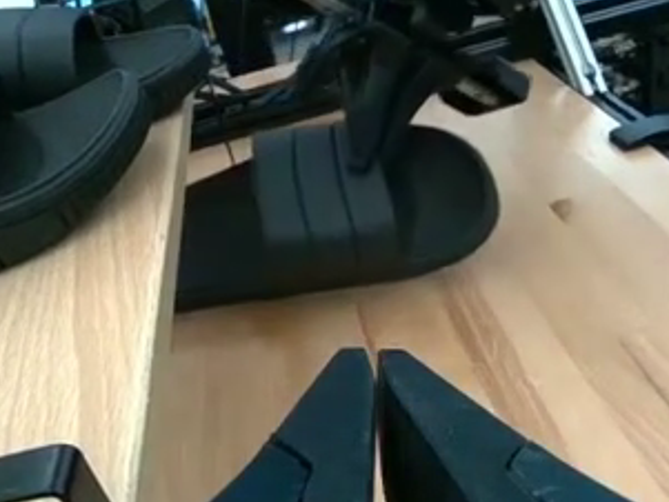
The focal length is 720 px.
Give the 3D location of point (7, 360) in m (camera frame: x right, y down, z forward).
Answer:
(-0.092, 0.031, 0.199)

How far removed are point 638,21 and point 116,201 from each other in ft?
1.926

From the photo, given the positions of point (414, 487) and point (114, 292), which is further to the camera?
point (114, 292)

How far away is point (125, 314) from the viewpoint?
204mm

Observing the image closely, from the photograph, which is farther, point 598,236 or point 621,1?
point 621,1

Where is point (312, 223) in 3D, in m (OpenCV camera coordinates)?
(-0.013, -0.016, 0.417)

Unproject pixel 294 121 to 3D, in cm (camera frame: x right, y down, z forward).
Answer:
(-3.9, -12.4, 68.6)

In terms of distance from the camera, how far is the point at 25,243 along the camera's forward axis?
0.793 ft

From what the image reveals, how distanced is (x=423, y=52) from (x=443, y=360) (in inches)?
7.28

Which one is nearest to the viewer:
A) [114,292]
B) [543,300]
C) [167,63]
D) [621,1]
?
[114,292]

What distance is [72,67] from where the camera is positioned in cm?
32.1

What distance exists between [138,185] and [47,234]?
0.147 ft

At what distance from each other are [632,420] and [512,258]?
137 mm

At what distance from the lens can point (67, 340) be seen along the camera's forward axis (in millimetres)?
199

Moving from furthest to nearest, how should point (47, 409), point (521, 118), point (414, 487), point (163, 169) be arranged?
point (521, 118)
point (163, 169)
point (47, 409)
point (414, 487)

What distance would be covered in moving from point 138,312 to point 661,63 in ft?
2.140

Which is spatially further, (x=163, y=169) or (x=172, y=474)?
(x=172, y=474)

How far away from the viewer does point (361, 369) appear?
9.6 centimetres

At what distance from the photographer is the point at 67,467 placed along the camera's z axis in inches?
4.90

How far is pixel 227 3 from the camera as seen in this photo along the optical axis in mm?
966

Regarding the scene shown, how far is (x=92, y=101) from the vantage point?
281mm

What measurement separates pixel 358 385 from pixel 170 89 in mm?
262

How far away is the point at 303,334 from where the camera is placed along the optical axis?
0.418m
